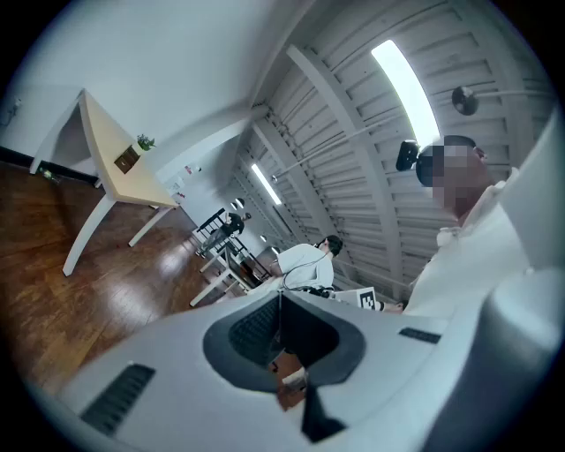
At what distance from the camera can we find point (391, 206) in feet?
5.218

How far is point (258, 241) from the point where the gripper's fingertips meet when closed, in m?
4.424

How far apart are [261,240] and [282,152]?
2.917m

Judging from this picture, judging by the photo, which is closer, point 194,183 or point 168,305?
point 168,305

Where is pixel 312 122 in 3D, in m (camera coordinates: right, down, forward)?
(0.456, -1.597, 1.727)

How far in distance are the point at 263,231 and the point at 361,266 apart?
3.217m

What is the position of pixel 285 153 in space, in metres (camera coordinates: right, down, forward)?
(0.062, -1.432, 2.434)

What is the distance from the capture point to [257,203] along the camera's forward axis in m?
4.331

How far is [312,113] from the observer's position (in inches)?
63.00

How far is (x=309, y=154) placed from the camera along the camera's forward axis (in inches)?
88.01

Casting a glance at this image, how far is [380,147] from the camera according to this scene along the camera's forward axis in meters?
1.291

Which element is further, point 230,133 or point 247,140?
point 247,140

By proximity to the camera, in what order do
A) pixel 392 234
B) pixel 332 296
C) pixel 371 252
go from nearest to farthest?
1. pixel 332 296
2. pixel 392 234
3. pixel 371 252

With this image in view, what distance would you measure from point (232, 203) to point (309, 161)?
114.42 inches

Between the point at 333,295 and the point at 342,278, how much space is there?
13.652ft

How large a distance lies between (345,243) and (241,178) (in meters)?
3.632

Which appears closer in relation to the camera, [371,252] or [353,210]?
[353,210]

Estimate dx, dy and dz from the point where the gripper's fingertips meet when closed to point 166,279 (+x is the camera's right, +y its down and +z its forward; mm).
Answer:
(-1443, 613, 1165)

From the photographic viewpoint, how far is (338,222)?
9.619 feet

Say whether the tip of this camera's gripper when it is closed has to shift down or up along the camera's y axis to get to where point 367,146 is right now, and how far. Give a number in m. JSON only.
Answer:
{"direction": "up", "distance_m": 0.972}

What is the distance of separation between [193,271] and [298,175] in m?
2.715

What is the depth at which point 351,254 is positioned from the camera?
10.924 ft

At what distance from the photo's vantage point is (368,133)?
1.264 meters

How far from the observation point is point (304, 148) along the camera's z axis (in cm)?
222.9

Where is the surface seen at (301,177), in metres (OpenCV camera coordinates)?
(0.390, -0.984, 2.630)

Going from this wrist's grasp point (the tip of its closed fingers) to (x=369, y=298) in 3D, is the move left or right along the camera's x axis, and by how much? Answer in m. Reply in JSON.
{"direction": "right", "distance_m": 0.147}

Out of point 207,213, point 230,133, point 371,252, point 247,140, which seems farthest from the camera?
point 207,213
